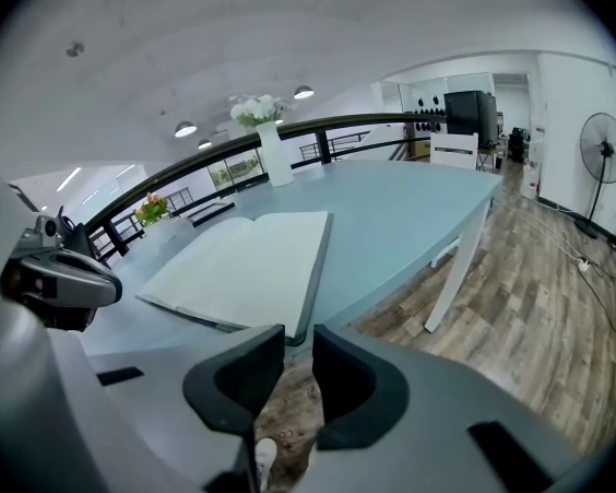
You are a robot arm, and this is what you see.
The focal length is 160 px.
I need to know: is pixel (x=163, y=321) nearer the camera than pixel (x=388, y=203) is? (yes/no)
Yes.

Distance of pixel (x=402, y=103) from the lens?
3.299 m.

Please identify which of pixel (x=231, y=319) and pixel (x=449, y=173) is nearest the camera.
Pixel (x=231, y=319).

For this image, determine the depth of pixel (x=394, y=302).
0.915 m.

Measure how far pixel (x=388, y=203) and pixel (x=231, y=319) are from each other.
0.277 m.

Pixel (x=264, y=259) is how far from the camera?
0.199 m.

